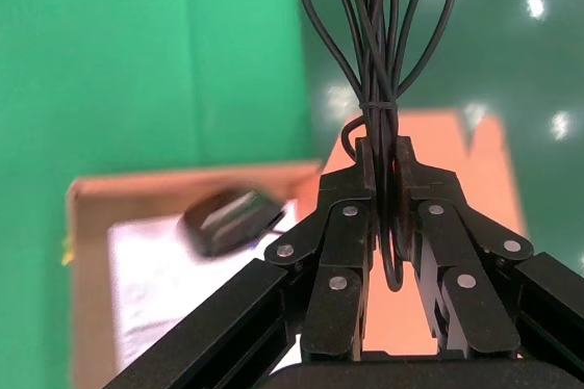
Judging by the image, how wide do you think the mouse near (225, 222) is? Around 0.045m.
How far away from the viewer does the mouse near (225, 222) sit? Around 0.327m.
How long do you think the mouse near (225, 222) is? Around 0.065m.
